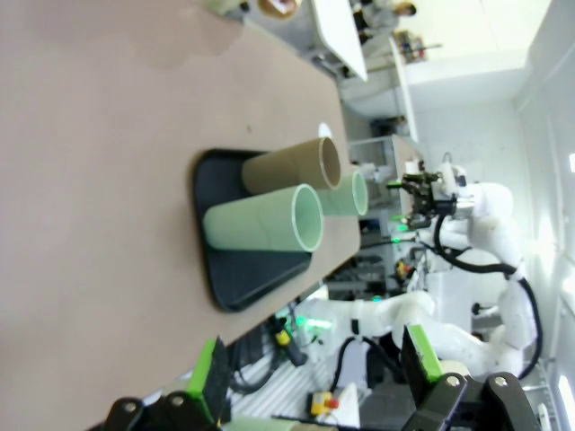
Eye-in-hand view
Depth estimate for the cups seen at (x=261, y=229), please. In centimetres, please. approx. 41 centimetres
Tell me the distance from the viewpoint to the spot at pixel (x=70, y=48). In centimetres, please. approx. 29 centimetres
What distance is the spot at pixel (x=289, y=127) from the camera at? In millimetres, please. approx. 748 millimetres
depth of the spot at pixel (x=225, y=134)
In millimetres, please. approx. 541 millimetres
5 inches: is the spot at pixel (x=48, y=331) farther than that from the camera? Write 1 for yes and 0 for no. 1
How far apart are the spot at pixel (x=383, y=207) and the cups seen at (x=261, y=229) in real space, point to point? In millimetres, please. approx. 2039 millimetres
